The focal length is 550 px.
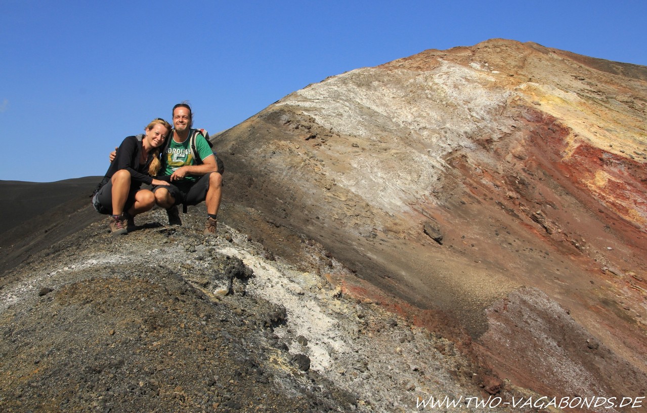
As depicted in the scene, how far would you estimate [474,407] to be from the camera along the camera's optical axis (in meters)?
6.00

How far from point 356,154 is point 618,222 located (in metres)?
6.99

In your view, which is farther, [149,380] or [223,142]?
[223,142]

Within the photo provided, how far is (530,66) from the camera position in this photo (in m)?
18.4

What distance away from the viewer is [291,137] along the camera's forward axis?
1336cm

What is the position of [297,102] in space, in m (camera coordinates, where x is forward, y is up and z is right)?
(15.18, 2.85, -0.71)

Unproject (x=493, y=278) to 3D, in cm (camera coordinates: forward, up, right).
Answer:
(1023, -133, 315)

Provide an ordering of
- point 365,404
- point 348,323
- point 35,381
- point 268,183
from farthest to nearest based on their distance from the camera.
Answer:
1. point 268,183
2. point 348,323
3. point 365,404
4. point 35,381

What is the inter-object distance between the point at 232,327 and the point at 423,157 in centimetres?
1015

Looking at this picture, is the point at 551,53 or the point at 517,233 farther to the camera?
the point at 551,53

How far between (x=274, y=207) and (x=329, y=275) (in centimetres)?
287

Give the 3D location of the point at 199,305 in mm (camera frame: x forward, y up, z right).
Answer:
(5098, -916, -1147)

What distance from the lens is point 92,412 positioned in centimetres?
367

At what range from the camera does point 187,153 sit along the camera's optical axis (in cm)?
613

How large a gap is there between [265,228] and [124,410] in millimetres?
4555

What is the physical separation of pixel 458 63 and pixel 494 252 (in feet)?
27.2

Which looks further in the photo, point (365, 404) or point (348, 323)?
point (348, 323)

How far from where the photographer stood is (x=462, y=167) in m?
14.7

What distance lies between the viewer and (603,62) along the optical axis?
2098 centimetres

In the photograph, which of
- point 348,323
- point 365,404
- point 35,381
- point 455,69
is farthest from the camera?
point 455,69

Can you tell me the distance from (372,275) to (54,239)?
16.0ft

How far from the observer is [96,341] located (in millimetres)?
4367

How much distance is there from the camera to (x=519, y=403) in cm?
656
